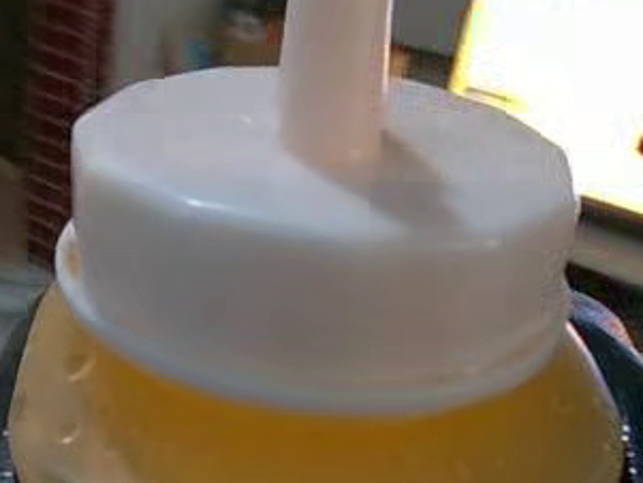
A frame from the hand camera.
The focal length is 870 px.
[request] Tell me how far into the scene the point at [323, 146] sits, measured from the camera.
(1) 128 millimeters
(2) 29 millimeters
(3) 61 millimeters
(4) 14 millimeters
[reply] (3) 61 millimeters
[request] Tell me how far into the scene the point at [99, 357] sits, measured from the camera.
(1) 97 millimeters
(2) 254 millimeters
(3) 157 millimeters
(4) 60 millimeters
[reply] (4) 60 millimeters
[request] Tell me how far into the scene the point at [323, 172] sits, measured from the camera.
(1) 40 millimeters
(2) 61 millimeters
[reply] (2) 61 millimeters
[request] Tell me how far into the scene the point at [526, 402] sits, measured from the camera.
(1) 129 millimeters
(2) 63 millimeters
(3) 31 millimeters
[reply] (2) 63 millimeters
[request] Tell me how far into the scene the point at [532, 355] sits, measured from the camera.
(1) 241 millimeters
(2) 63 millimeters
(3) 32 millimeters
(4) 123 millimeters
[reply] (2) 63 millimeters
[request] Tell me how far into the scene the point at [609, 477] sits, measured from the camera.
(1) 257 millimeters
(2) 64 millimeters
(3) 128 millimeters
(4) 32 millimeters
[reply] (2) 64 millimeters
